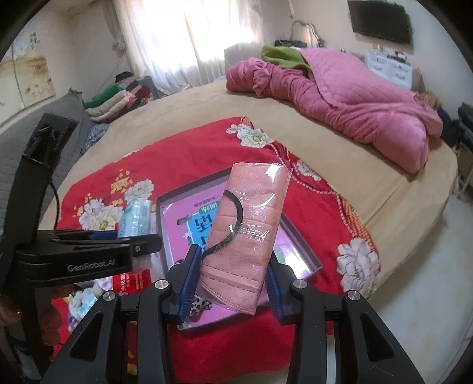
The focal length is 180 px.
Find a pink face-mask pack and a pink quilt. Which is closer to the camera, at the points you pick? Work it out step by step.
Pink face-mask pack: at (242, 236), depth ≈ 10.2 cm
Pink quilt: at (360, 104), depth ≈ 43.9 cm
Compare the depths: 10.2 < 43.9
Closer: pink face-mask pack
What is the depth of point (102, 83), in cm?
164.8
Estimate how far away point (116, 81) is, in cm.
179.7
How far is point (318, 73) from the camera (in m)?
0.63
